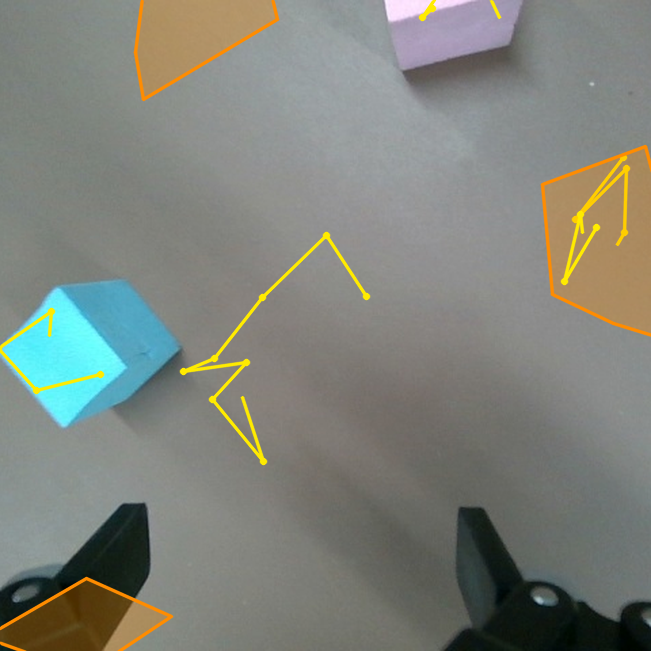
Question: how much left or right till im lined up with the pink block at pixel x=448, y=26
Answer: right 63 mm

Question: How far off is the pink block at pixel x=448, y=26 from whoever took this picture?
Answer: 251 mm

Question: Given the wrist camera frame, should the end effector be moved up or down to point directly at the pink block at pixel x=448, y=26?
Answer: up

